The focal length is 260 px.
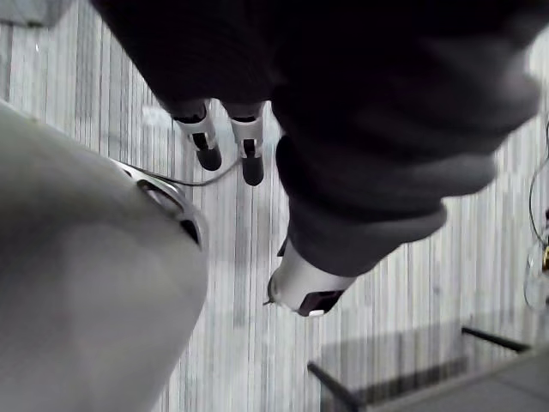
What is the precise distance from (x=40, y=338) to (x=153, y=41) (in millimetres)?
107

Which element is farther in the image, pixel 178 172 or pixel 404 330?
pixel 404 330

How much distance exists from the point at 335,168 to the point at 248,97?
2.86 inches

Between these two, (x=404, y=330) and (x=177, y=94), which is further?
(x=404, y=330)

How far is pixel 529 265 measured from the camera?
120.1 centimetres

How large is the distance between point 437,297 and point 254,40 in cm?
111.3

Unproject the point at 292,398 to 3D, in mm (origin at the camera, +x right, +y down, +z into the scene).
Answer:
(28, 540, 759)

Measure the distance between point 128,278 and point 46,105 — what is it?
0.589 metres

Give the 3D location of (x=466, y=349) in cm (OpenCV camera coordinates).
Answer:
(73.1, 53.9, 103.0)

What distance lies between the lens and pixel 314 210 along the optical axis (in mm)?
82

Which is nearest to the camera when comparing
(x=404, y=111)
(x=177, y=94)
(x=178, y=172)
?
(x=404, y=111)

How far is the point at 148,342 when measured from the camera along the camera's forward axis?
136 millimetres

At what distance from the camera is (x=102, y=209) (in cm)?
11.9

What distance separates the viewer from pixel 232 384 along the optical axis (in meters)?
0.688

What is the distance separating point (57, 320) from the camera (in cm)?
9.0

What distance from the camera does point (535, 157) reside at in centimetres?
117.2

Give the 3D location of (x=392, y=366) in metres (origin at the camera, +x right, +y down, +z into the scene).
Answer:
(0.379, 0.526, 0.893)

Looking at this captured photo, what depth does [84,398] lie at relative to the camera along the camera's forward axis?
101 millimetres

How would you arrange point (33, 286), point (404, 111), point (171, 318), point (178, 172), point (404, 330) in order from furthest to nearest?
point (404, 330) > point (178, 172) > point (171, 318) > point (33, 286) > point (404, 111)

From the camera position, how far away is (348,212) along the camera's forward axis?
0.078 meters

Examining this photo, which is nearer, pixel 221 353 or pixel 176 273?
pixel 176 273

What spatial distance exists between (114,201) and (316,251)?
104 millimetres

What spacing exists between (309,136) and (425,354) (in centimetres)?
115.1
